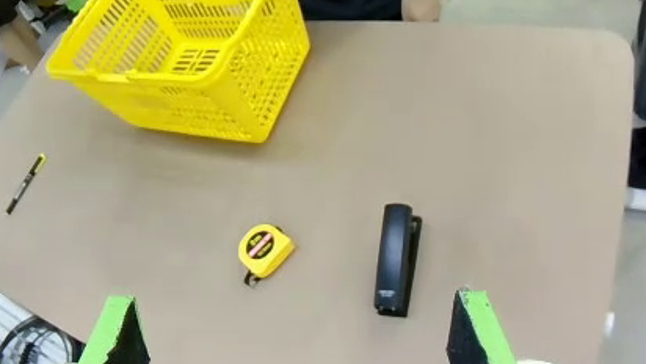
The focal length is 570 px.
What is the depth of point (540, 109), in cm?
65.6
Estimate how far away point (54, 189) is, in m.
0.944
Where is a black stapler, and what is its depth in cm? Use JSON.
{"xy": [402, 228], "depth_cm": 58.6}
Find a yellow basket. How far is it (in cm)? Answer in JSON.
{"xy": [192, 44], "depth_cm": 99.5}
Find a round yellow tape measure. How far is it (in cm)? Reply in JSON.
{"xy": [265, 247], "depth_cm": 67.7}
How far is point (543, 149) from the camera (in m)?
0.624
